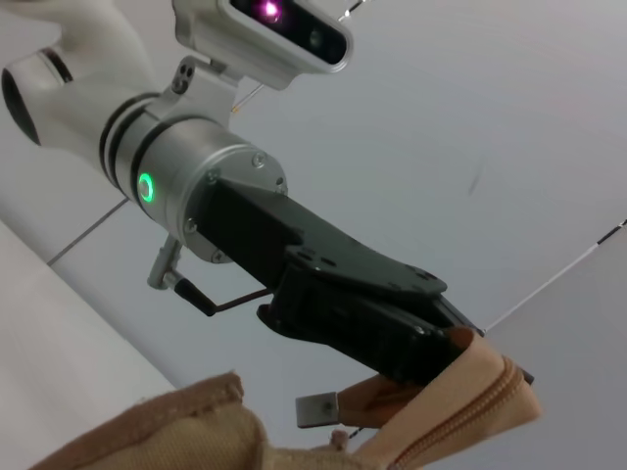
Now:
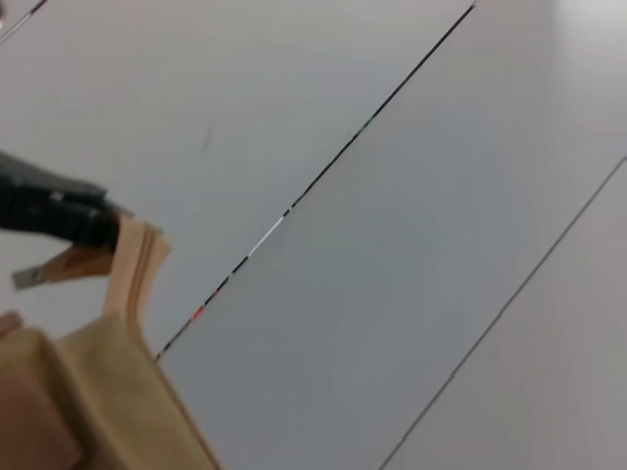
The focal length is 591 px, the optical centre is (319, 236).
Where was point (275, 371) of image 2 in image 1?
out of view
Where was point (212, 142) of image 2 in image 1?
[478, 186]
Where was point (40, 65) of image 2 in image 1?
[316, 91]
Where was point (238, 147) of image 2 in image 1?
[508, 195]
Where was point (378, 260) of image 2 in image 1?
out of view
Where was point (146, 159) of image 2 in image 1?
[403, 197]
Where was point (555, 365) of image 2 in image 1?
out of view
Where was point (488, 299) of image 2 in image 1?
out of view
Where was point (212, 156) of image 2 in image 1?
[475, 202]
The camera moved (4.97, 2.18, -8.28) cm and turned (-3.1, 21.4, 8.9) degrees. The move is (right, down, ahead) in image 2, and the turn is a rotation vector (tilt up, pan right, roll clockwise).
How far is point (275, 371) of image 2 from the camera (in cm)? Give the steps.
In image 1: out of view, so can't triangulate
Estimated depth ≈ 67.0 cm
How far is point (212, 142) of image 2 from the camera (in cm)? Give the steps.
In image 1: (478, 186)
Lens distortion: small
Without the rotation = (478, 186) rotated by (3.1, -21.4, -8.9) degrees = (242, 149)
Disparity in x = 242 − 212 = 30 px
Pixels from centre = 242 − 319 = -77 px
Depth = (focal length × move right − pixels from centre × move ahead) / disparity = (591 × 4.97 − (-77) × (-8.28)) / 30 = (2937.27 − 637.56) / 30 = 2299.71 / 30 = 76.7 cm
